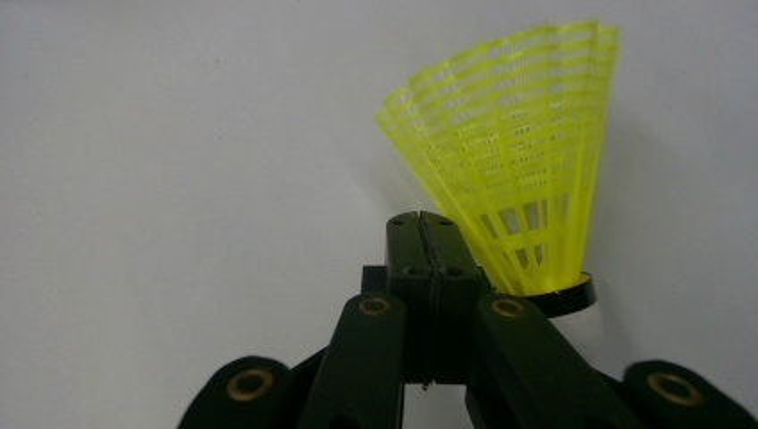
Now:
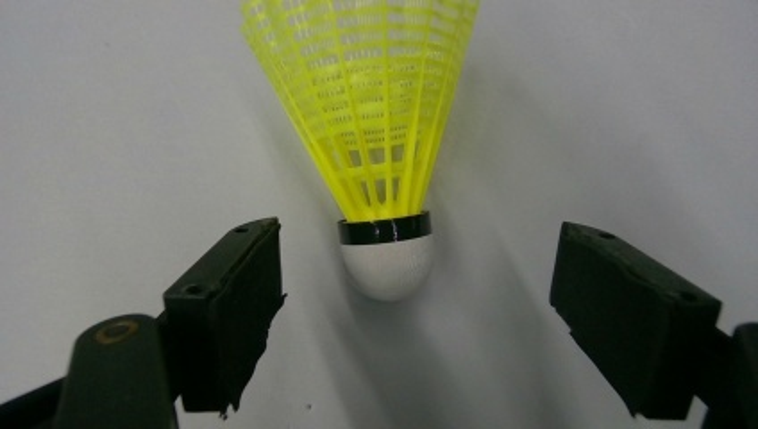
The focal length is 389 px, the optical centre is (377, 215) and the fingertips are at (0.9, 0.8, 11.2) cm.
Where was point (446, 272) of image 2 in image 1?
[617, 340]
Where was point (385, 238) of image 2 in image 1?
[558, 311]
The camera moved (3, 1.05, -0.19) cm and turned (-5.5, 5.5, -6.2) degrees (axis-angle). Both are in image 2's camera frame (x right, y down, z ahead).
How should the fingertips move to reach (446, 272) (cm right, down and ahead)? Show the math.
In image 1: (617, 340)
Lens distortion: small
Corrected for the turn = (617, 340) rotated by (5.5, -5.5, 6.2) degrees = (551, 316)
Shift in x = 551 − 446 = 105 px
Pixels from centre = 551 − 377 = 174 px
Depth = (focal length × move right − pixels from centre × move ahead) ÷ shift = (389 × 3 − 174 × (-0.19)) ÷ 105 = (1167 − (-33.06)) ÷ 105 = 1200.06 ÷ 105 = 11.4 cm
Right of the camera = (x − centre x) × depth ÷ focal length = (446 − 377) × 11.4 ÷ 389 = 2.0 cm
Down from the camera = (y − centre y) × depth ÷ focal length = (272 − 215) × 11.4 ÷ 389 = 1.7 cm
From the fingertips = (right, down, depth) − fingertips = (2.0, 1.7, 11.4) − (0.9, 0.8, 11.2) = (1.1, 0.9, 0.2) cm
Between the fingers? yes
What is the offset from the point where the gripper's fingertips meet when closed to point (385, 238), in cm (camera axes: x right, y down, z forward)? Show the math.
In image 1: (558, 311)
Lens distortion: small
Corrected for the turn = (558, 311) rotated by (5.5, -5.5, 6.2) degrees = (503, 285)
Shift in x = 503 − 385 = 118 px
Pixels from centre = 503 − 377 = 126 px
Depth = (focal length × move right − pixels from centre × move ahead) ÷ shift = (389 × 3 − 126 × (-0.19)) ÷ 118 = (1167 − (-23.94)) ÷ 118 = 1190.94 ÷ 118 = 10.1 cm
Right of the camera = (x − centre x) × depth ÷ focal length = (385 − 377) × 10.1 ÷ 389 = 0.2 cm
Down from the camera = (y − centre y) × depth ÷ focal length = (238 − 215) × 10.1 ÷ 389 = 0.6 cm
From the fingertips = (right, down, depth) − fingertips = (0.2, 0.6, 10.1) − (0.9, 0.8, 11.2) = (-0.7, -0.2, -1.1) cm
Between the fingers? yes
